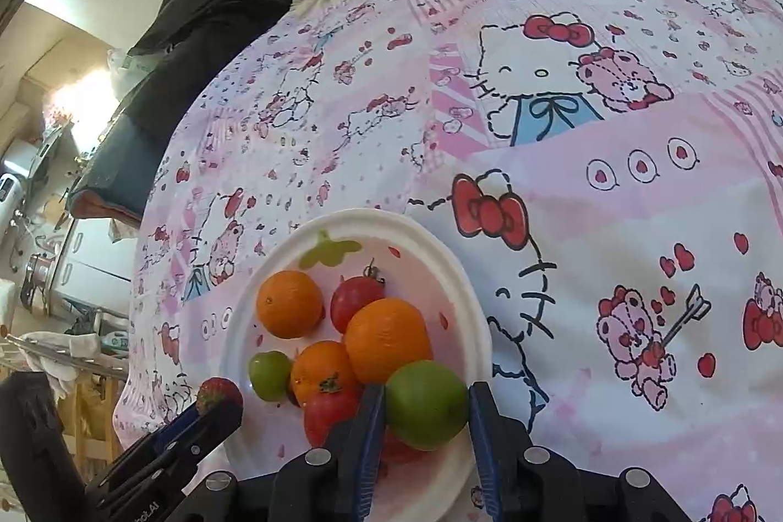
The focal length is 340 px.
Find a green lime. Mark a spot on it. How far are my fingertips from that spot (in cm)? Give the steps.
Where the fingertips would meet: pixel (429, 400), depth ≈ 12.9 cm
Green lime: pixel (427, 405), depth ≈ 11.4 cm
Forward = object depth − fingertip depth = 11.4 − 12.9 = -1.5 cm
Right of the fingertips ≈ -0.1 cm
Down from the fingertips ≈ -0.3 cm
Straight-line distance = √(forward² + right² + down²) = √((-1.5)² + (-0.1)² + (-0.3)²) = 1.5 cm
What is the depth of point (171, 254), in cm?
30.6
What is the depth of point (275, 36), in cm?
43.9
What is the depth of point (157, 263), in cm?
31.6
